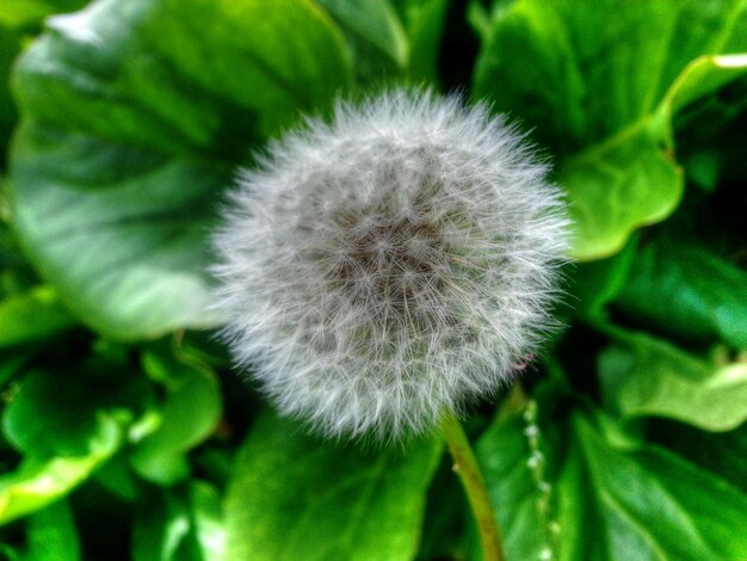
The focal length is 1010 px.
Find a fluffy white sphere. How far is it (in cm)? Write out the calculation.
Location: (390, 263)
Edges: (252, 373), (531, 150)
Apparent span = sqrt((531 - 252)^2 + (373 - 150)^2) = 357 px
Real span: about 4.4 cm
Depth = focal length * real span / apparent span = 1010 * 4.4 / 357 = 12.4 cm
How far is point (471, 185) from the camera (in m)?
0.126
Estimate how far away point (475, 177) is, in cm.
12.6
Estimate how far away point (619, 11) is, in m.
0.162
